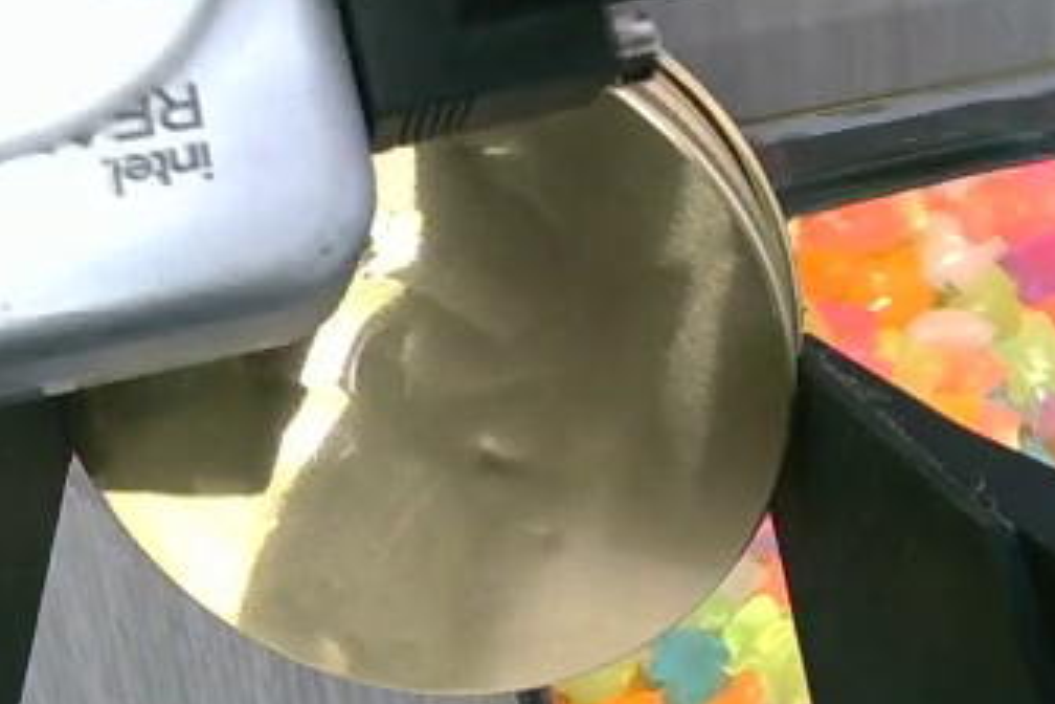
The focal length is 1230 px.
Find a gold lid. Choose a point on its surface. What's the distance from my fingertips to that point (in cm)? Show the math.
Where the fingertips would meet: at (421, 358), depth ≈ 14.9 cm
Gold lid: at (472, 491), depth ≈ 13.3 cm
Forward = object depth − fingertip depth = 13.3 − 14.9 = -1.6 cm
Right of the fingertips ≈ 0.6 cm
Down from the fingertips ≈ 1.2 cm
Total distance = √(forward² + right² + down²) = √((-1.6)² + 0.6² + 1.2²) = 2.1 cm
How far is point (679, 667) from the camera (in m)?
0.288
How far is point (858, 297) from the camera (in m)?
0.268
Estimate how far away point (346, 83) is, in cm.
7.0
